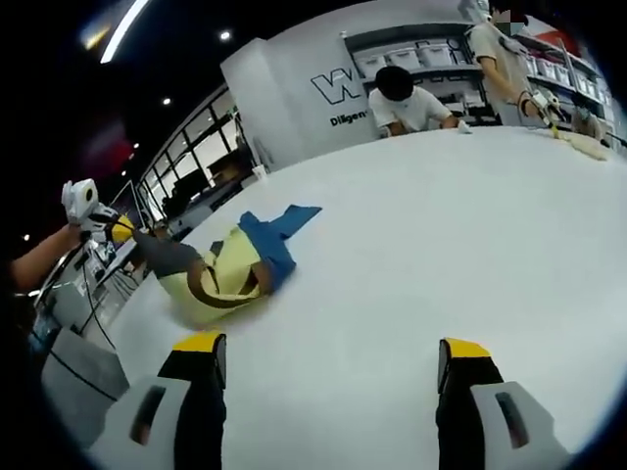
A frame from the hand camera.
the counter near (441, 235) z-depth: 8.6 in
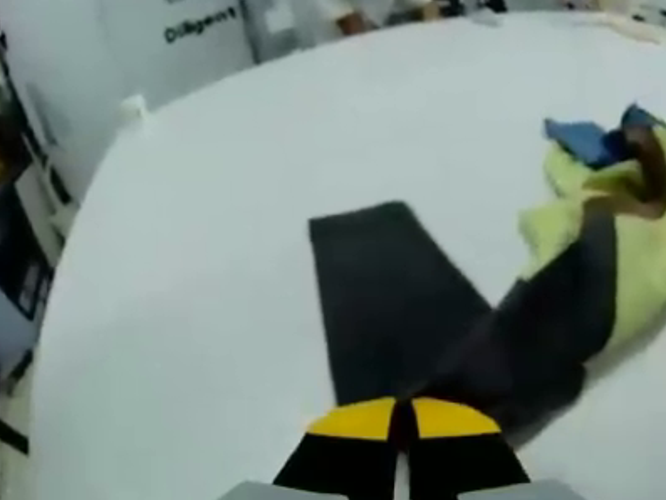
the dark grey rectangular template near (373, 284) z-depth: 10.0 in
